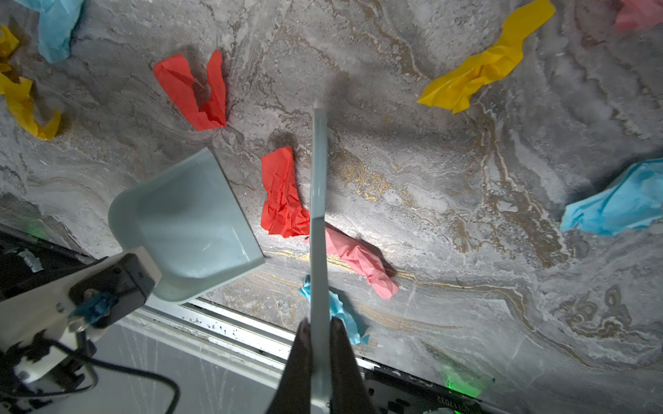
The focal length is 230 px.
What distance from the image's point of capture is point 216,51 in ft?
0.69

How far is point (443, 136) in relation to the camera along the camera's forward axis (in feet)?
0.63

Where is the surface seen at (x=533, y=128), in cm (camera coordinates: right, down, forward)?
(16.3, -5.2, 17.7)

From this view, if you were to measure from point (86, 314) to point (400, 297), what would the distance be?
0.24 metres

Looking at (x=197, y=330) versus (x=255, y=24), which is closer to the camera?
(x=255, y=24)

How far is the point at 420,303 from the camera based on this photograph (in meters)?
0.23

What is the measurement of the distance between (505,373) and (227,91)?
37.7cm

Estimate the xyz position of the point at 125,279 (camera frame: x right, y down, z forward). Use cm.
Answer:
(-12.8, 4.9, 15.3)

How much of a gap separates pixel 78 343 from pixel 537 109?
1.137 feet

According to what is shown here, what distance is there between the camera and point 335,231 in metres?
0.23

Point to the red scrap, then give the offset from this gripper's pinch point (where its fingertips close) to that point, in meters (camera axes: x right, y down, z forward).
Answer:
(284, 200), offset (-0.035, -0.051, 0.138)

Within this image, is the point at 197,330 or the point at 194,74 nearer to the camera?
the point at 194,74

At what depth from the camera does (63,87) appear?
271 millimetres

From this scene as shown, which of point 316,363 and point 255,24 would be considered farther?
point 255,24

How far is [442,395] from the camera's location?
9.97 inches

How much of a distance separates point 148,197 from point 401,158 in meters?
0.27

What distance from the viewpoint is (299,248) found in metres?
0.25

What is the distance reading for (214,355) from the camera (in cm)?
31.4

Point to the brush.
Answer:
[318,214]
